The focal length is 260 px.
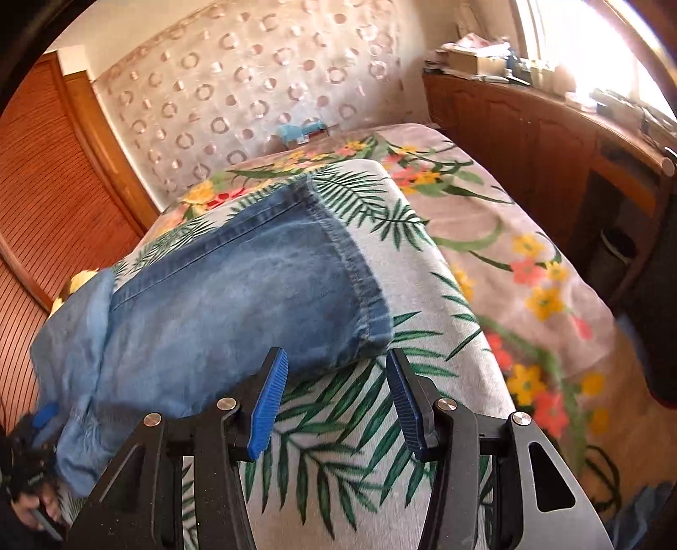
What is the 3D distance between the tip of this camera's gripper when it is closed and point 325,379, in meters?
0.036

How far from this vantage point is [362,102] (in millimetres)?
1552

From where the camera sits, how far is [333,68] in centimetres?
135.4

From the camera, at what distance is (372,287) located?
0.595 ft

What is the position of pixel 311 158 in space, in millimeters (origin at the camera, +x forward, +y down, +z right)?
(1088, -592, -114)

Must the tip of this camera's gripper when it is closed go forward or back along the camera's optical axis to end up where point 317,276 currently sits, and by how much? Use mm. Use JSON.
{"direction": "forward", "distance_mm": 78}

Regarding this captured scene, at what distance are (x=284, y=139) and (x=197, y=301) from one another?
71.21 inches

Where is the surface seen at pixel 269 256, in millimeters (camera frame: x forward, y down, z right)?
(238, -29, -63)

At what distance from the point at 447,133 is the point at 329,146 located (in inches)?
40.13

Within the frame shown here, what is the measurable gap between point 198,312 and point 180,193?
7.359 ft

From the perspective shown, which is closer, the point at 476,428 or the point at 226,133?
the point at 476,428

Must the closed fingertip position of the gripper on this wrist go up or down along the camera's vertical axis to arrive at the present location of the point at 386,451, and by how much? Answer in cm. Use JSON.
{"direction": "down", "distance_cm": 5.1}

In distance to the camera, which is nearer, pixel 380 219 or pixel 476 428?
pixel 476 428

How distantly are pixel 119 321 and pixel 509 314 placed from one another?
1.791 ft

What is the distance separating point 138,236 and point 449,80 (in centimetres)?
205.2

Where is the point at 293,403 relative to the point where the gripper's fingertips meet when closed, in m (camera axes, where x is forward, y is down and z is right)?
(0.021, 0.036, -0.028)

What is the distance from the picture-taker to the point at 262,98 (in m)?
1.469

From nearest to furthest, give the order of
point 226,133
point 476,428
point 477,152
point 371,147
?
1. point 476,428
2. point 371,147
3. point 477,152
4. point 226,133

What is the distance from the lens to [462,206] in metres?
0.598

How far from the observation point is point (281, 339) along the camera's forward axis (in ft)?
0.570

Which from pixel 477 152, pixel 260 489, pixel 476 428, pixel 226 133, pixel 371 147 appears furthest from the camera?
pixel 226 133

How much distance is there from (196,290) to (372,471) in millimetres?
216

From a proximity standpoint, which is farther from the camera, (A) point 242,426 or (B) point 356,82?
(B) point 356,82

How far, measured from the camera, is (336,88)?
1.477m

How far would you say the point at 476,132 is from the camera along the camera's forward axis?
1184mm

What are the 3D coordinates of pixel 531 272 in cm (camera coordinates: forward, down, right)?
(38.9, -2.9, 36.5)

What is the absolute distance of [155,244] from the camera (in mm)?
370
